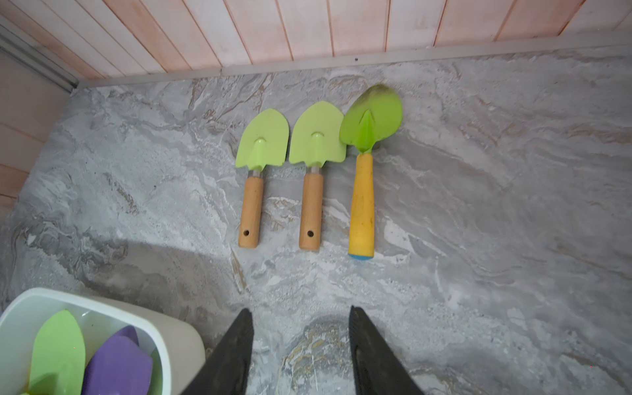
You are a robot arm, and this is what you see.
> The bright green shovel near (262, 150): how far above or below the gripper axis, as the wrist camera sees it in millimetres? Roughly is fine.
up by 9
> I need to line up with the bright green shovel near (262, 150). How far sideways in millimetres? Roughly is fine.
left by 56
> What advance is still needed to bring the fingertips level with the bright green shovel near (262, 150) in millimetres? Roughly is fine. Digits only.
217
